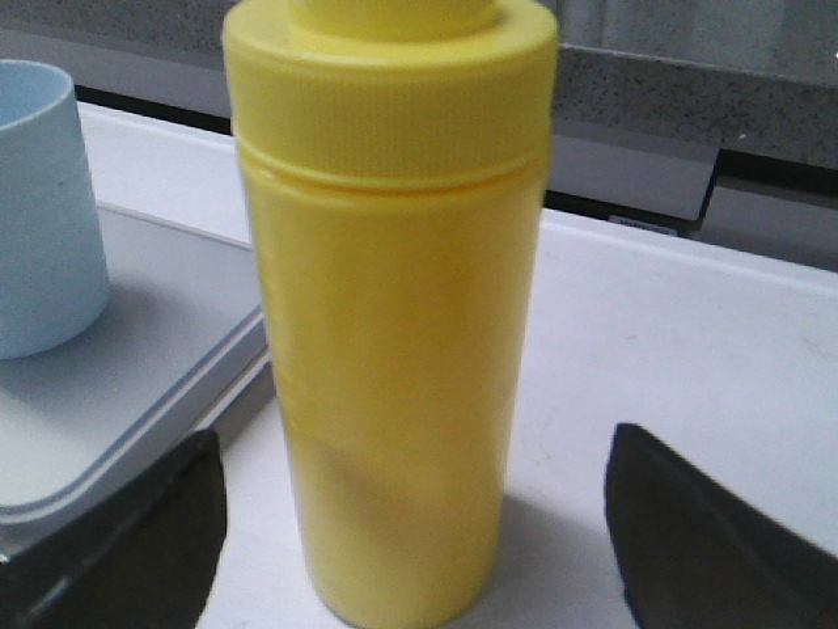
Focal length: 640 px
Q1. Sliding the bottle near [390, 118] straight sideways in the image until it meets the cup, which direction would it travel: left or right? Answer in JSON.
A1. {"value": "left"}

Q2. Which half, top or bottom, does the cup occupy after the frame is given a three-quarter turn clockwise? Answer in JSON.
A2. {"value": "bottom"}

